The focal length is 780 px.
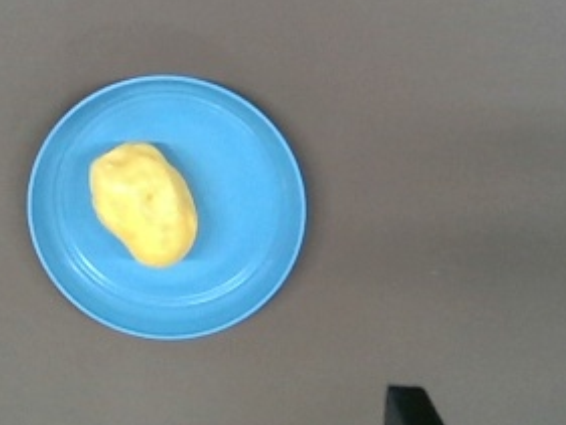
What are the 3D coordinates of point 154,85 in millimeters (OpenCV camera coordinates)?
(-90, -89, 533)

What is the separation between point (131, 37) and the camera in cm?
53.3

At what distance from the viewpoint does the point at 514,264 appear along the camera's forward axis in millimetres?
608

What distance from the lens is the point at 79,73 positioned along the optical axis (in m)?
0.539

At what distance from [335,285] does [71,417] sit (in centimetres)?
23.6

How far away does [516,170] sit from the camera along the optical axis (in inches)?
22.98

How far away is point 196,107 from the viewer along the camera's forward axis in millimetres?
542

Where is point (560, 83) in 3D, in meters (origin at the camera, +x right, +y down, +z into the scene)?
(0.197, -0.093, 0.564)

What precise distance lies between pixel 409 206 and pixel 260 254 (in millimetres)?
115

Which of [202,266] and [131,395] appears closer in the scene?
[202,266]

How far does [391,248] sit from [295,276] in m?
0.075

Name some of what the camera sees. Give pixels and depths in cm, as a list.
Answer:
- potato (144,206): 51.5 cm

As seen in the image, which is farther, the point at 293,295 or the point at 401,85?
the point at 293,295

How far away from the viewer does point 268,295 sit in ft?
1.902

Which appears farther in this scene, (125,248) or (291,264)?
(291,264)

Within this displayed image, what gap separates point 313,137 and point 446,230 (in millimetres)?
123

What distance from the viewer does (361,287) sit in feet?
1.991

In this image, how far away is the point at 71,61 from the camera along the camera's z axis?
53.6 centimetres
